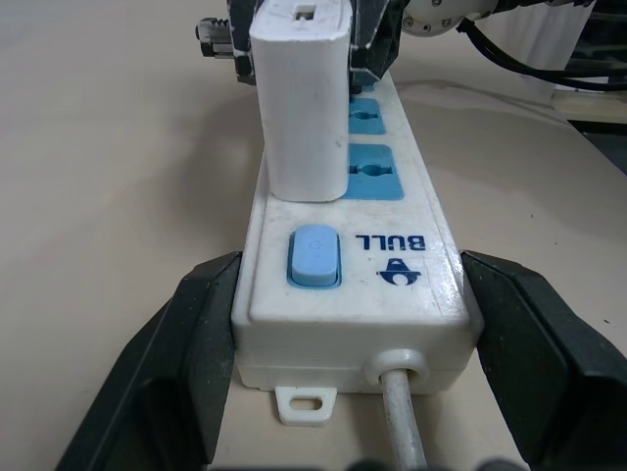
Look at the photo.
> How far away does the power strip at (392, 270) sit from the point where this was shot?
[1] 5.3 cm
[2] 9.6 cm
[2]
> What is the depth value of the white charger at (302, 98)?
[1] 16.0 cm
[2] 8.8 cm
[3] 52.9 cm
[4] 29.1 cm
[2]
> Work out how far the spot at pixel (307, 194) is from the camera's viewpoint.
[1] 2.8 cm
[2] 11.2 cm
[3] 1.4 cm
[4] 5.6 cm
[2]
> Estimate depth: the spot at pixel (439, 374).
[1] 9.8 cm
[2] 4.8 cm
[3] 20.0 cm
[1]
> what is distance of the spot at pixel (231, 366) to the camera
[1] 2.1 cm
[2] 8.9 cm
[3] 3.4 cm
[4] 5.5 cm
[2]
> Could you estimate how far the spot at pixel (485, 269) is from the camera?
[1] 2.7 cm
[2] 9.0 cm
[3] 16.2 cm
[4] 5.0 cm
[2]
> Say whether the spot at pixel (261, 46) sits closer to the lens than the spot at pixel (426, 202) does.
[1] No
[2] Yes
[2]
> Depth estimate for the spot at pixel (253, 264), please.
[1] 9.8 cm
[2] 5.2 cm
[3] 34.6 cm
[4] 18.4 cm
[1]
